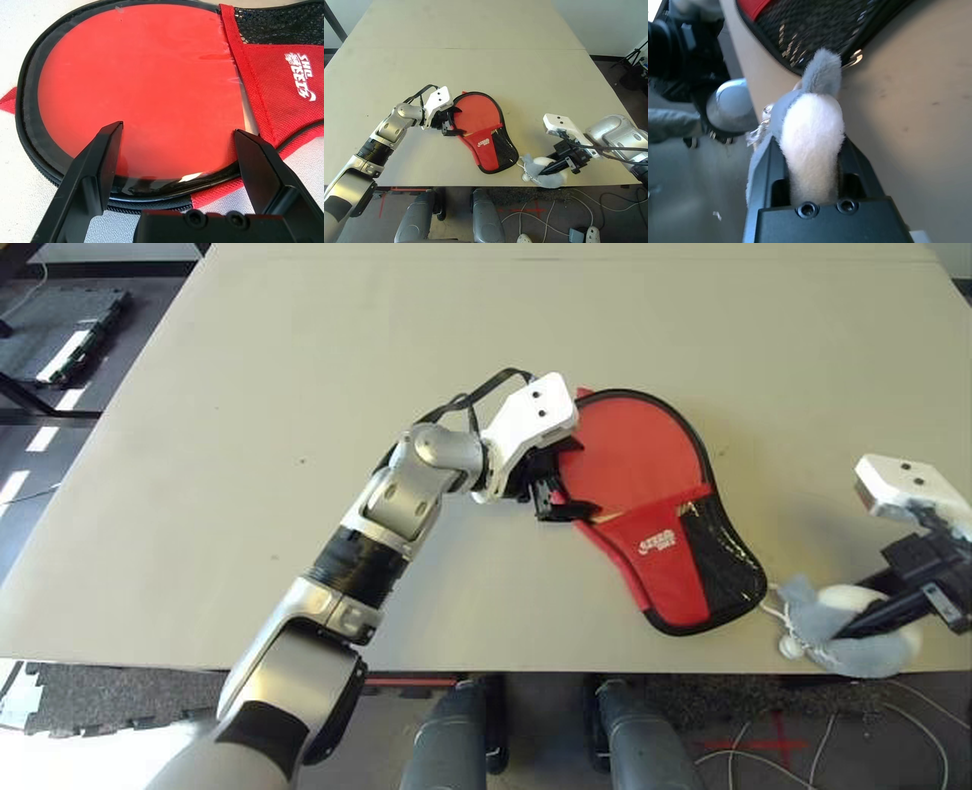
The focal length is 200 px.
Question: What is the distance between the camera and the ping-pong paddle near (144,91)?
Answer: 135mm.

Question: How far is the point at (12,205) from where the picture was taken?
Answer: 118mm.

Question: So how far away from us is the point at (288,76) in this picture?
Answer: 136mm.

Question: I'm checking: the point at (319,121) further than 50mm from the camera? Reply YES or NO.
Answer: YES.

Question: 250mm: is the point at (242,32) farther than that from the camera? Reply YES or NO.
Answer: NO.

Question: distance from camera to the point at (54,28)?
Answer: 154mm.

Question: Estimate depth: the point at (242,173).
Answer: 108mm.

